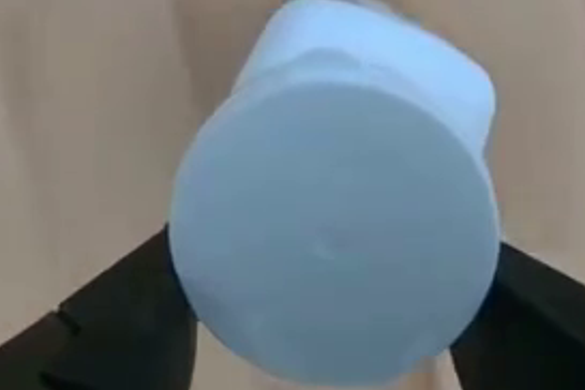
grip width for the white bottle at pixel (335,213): 37 millimeters.
